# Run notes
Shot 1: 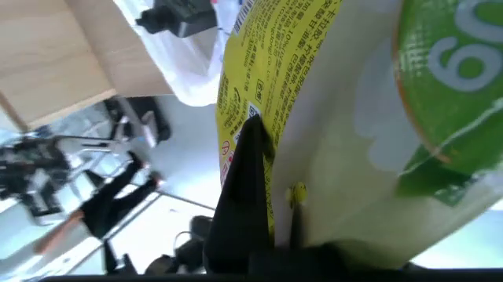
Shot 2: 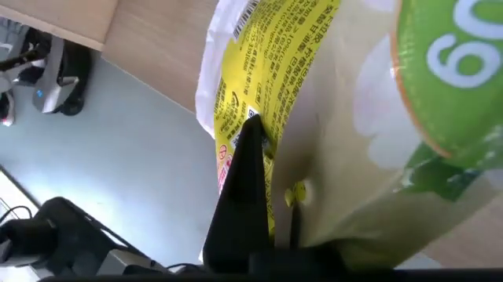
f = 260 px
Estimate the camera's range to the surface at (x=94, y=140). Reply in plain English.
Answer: As far as I can tell, the surface at (x=94, y=140) is 170.0 cm from the camera.
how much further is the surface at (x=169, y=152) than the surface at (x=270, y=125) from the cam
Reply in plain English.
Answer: From the viewpoint, the surface at (x=169, y=152) is farther than the surface at (x=270, y=125) by approximately 137.3 cm.
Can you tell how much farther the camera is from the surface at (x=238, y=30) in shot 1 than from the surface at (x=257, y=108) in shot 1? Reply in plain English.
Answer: Along the optical axis, the surface at (x=238, y=30) in shot 1 is offset behind the surface at (x=257, y=108) in shot 1 by 2.5 cm.
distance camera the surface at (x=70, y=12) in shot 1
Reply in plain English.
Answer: Measured from the camera, the surface at (x=70, y=12) in shot 1 is 66.0 cm away.
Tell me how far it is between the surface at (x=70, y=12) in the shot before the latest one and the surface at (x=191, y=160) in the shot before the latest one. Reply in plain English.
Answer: In the real scene, the surface at (x=70, y=12) in the shot before the latest one and the surface at (x=191, y=160) in the shot before the latest one are separated by 153.0 cm, point to point.
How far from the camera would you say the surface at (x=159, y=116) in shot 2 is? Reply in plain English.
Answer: The distance from the camera to the surface at (x=159, y=116) in shot 2 is 151.4 cm.
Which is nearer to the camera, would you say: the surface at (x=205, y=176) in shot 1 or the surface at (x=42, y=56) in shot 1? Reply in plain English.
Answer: The surface at (x=205, y=176) in shot 1 and the surface at (x=42, y=56) in shot 1 differ in depth, and the closer of them is the surface at (x=42, y=56) in shot 1.
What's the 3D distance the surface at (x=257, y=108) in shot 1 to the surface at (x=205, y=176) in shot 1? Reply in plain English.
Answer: The 3D distance between the surface at (x=257, y=108) in shot 1 and the surface at (x=205, y=176) in shot 1 comes to 204.8 cm.
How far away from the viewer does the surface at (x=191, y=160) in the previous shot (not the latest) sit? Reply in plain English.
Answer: From where the picture was taken, the surface at (x=191, y=160) in the previous shot (not the latest) is about 210.4 cm away.
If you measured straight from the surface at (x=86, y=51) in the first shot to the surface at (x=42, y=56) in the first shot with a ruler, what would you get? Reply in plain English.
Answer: Taking depth into account, the surface at (x=86, y=51) in the first shot and the surface at (x=42, y=56) in the first shot are 10.4 cm apart.
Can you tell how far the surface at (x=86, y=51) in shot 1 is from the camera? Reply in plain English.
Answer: Looking through the camera, the surface at (x=86, y=51) in shot 1 is about 70.0 cm away.
